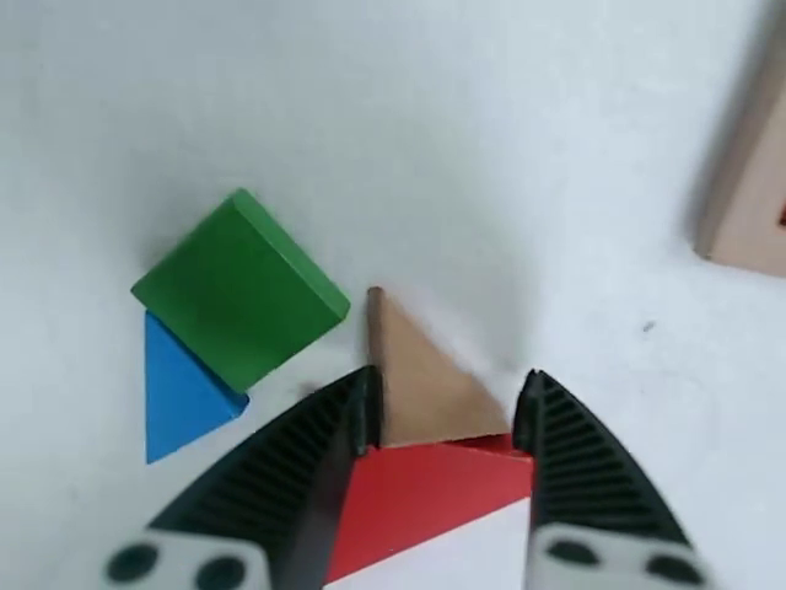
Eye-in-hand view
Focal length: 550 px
the green square distance from lens - 12.3 cm
true width of the green square - 3.6 cm
the tan triangle at (435, 402) compared to the red triangle at (410, 494), nearer - the tan triangle
